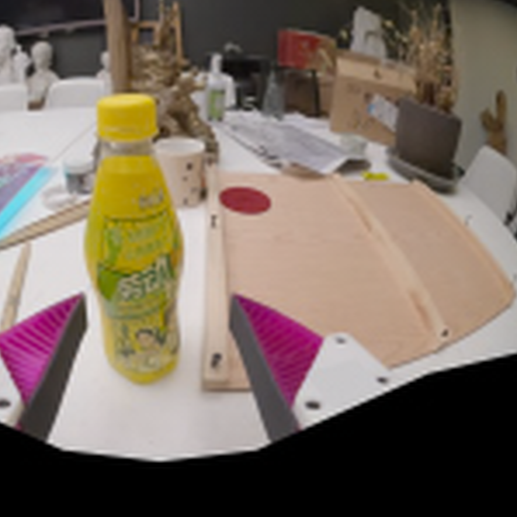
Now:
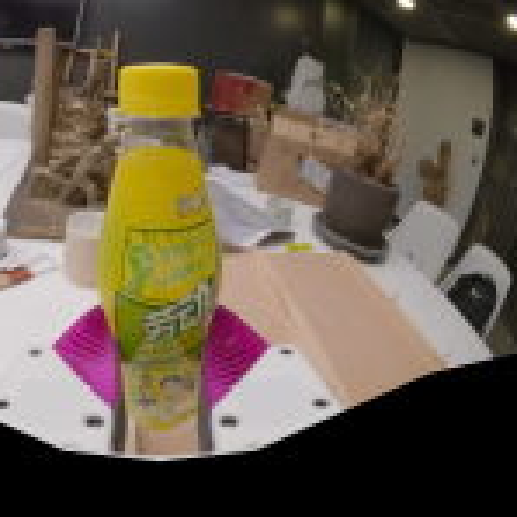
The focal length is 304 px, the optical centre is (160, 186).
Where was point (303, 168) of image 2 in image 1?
[372, 106]
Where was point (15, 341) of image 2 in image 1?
hidden
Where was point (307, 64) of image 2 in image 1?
[363, 16]
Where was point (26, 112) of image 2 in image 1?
[99, 84]
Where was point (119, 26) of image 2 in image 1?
out of view
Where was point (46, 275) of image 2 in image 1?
hidden
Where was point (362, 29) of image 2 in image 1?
out of view
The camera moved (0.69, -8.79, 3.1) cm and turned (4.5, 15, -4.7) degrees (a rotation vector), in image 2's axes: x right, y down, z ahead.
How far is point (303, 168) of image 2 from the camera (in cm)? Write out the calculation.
Match in image 1: (372, 106)
Lens distortion: too large to triangulate
Depth ≈ 98.0 cm
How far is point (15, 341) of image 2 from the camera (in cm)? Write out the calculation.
Match in image 1: hidden, so can't triangulate
Depth ≈ 31.4 cm
